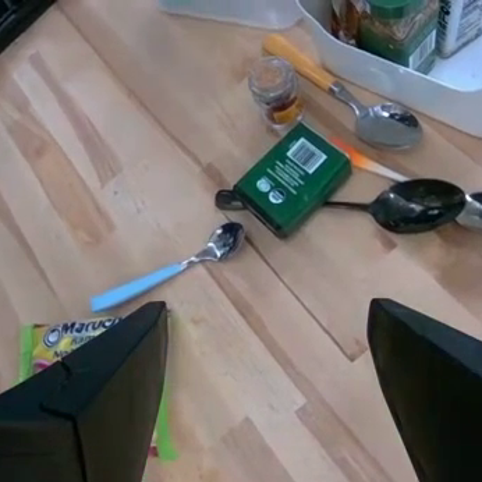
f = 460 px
If the green packet @ (x=49, y=340) were slid straight up to the top edge of the photo, would it still be in the right half?
No
When the green packet @ (x=49, y=340) is dragged toward the photo's centre, which side of it trails, left or right?
Left
